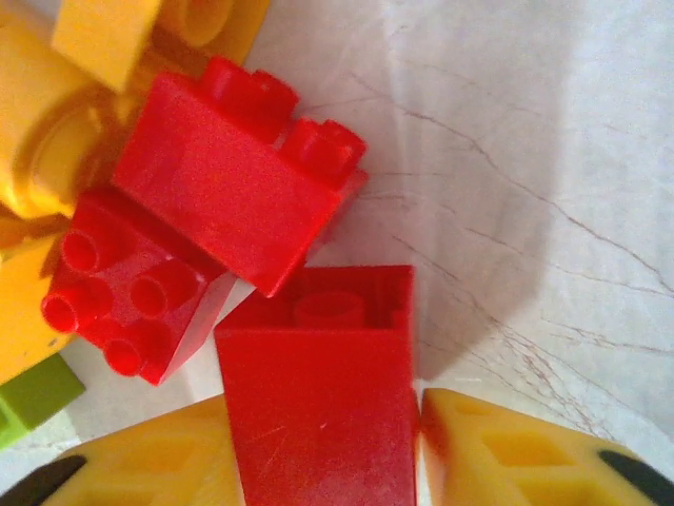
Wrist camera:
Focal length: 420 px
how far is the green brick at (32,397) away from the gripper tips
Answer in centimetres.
8 cm.
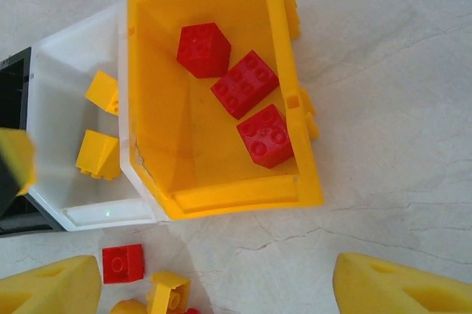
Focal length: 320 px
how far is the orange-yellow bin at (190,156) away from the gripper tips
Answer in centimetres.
20 cm.
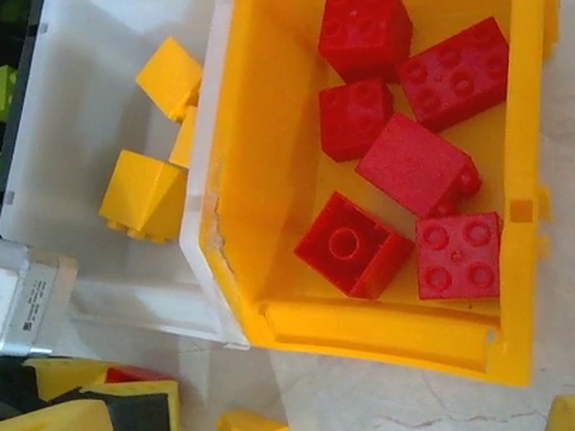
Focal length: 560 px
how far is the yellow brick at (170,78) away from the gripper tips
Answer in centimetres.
25 cm.
